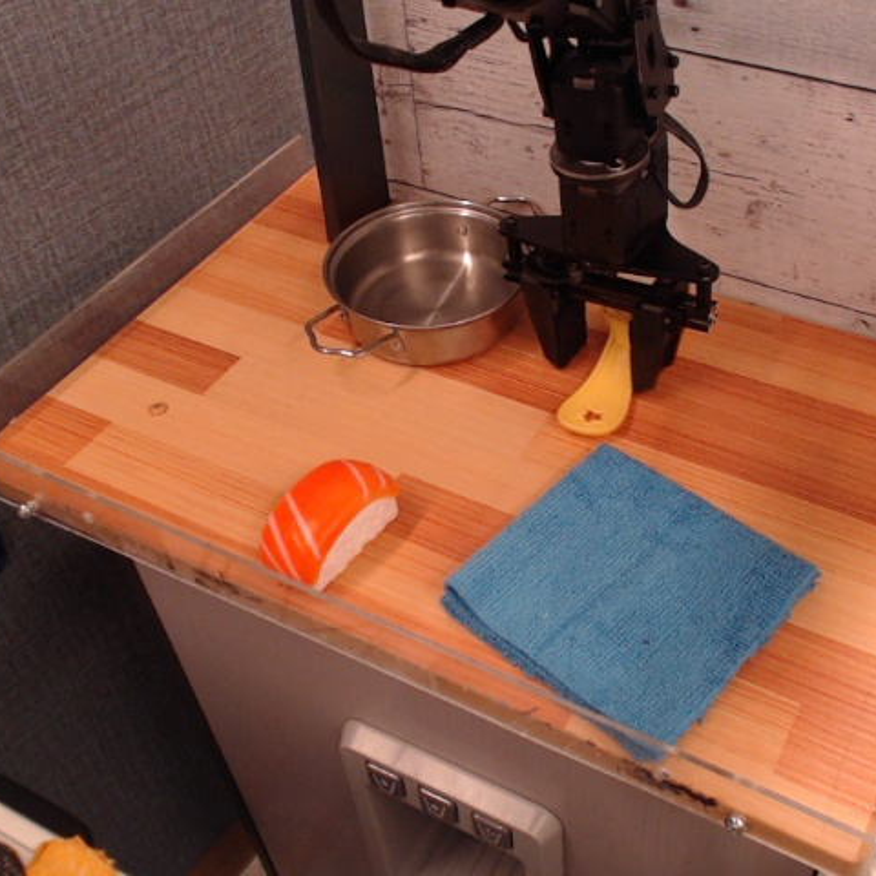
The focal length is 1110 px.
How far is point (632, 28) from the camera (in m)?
0.39
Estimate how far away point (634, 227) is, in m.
0.46
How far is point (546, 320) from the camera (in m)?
0.50
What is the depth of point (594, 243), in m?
0.46
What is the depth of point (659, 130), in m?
0.45
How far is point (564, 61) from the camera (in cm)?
42.5
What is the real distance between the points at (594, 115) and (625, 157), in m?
0.02
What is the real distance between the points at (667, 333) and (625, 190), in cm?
6.5
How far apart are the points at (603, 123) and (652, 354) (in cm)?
10.5
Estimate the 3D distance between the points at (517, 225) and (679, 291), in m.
0.08
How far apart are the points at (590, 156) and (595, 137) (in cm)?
0.9
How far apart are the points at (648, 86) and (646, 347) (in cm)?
11.2
